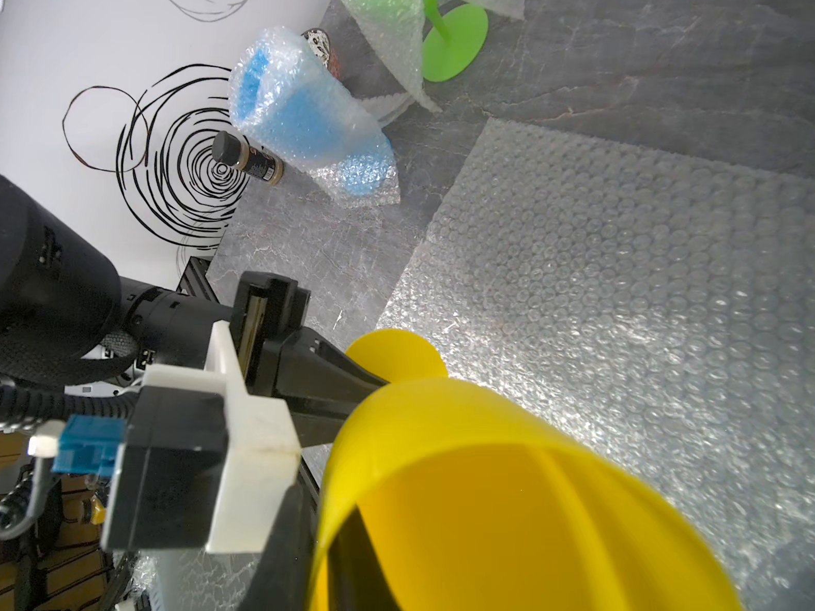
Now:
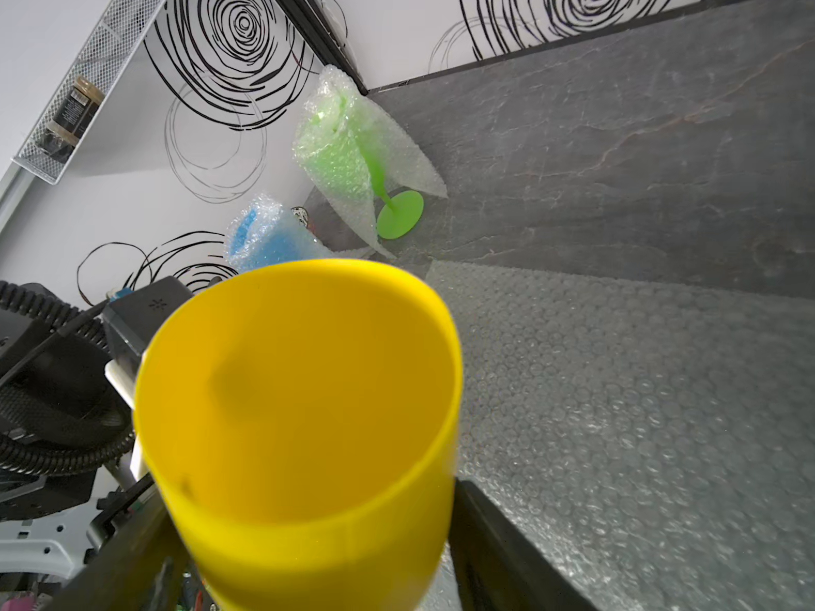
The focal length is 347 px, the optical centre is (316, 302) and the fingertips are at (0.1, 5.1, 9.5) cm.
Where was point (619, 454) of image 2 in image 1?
[660, 367]
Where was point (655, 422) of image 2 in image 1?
[715, 341]
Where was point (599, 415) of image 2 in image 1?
[651, 328]
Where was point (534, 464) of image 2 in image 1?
[564, 366]
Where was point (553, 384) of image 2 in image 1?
[607, 288]
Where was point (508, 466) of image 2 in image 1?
[536, 364]
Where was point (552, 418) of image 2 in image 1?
[596, 325]
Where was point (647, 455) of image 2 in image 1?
[692, 372]
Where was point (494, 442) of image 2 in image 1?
[525, 340]
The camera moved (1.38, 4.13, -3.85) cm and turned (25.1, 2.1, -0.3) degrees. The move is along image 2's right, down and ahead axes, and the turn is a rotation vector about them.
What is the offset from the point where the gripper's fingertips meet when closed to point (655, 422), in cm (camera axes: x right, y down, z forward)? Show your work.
In image 1: (715, 341)
Lens distortion: small
With the camera's turn undone = (715, 341) rotated by (-25.1, -2.1, 0.3) degrees = (747, 511)
Disparity in x = 747 - 655 = 92 px
Pixels from centre = 747 - 316 = 431 px
Depth = (focal length * move right - pixels from centre * move ahead) / disparity = (347 * 1.38 - 431 * (-3.85)) / 92 = (478.86 - (-1659.35)) / 92 = 2138.21 / 92 = 23.2 cm
Right of the camera: about 22.7 cm
Down from the camera: about 7.5 cm
From the fingertips = (right, down, depth) - fingertips = (22.7, 7.5, 23.2) - (0.1, 5.1, 9.5) = (22.6, 2.4, 13.7) cm
Would closing now pinch that exact spot? no
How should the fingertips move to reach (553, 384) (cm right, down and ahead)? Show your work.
In image 1: (607, 288)
Lens distortion: small, but non-square pixels can throw off triangulation
Estimated depth: about 28.3 cm
Right of the camera: about 19.4 cm
Down from the camera: about 6.3 cm
From the fingertips = (right, down, depth) - fingertips = (19.4, 6.3, 28.3) - (0.1, 5.1, 9.5) = (19.3, 1.2, 18.8) cm
Would closing now pinch that exact spot? no
